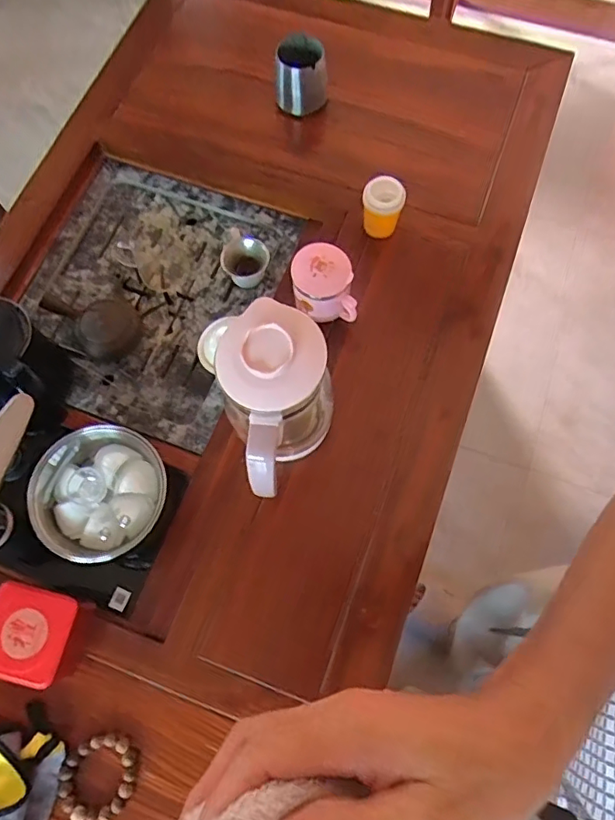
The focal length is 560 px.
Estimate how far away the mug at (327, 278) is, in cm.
77.0
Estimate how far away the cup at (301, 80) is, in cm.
91.2
